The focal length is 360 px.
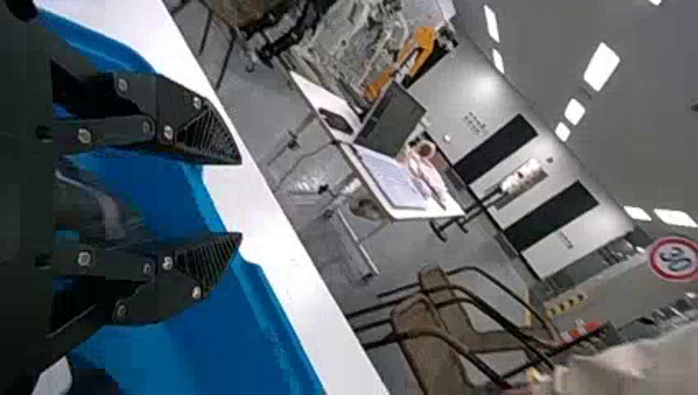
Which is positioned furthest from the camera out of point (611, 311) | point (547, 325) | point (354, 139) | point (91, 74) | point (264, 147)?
point (611, 311)

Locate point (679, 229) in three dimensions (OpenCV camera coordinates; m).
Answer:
(5.400, 0.563, 5.906)

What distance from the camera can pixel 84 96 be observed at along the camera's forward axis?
109mm

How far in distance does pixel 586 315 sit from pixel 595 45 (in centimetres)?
492.3

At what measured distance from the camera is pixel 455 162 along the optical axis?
327.84 inches

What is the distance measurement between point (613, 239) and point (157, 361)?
31.341 feet

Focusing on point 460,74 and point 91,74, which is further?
point 460,74

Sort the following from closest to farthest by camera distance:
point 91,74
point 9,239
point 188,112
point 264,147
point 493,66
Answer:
point 9,239
point 91,74
point 188,112
point 264,147
point 493,66

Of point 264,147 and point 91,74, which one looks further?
point 264,147

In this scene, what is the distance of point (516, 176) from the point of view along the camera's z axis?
8.059 m

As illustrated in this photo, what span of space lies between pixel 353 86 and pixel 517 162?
448.9 cm

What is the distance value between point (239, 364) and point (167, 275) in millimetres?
117

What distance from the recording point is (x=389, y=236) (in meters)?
3.096

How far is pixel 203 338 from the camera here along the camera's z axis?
0.229 metres

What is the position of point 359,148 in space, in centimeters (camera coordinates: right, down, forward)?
(1.6, -14.7, 111.9)

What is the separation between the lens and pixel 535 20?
4.953 metres

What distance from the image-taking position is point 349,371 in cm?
36.0

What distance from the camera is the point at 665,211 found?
5.829 metres

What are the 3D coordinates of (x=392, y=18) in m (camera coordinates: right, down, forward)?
(0.438, -2.046, 4.111)

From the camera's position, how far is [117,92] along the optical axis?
109mm

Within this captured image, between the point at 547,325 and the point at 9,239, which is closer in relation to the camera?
the point at 9,239

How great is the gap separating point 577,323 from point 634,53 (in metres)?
5.090

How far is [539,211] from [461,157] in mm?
2130
